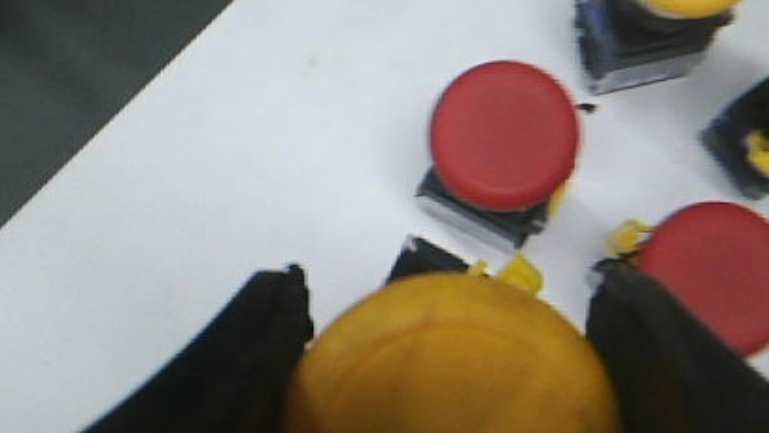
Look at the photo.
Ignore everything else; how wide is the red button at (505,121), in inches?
It measures about 1.4 in.
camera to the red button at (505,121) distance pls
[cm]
About 22.6 cm from the camera.
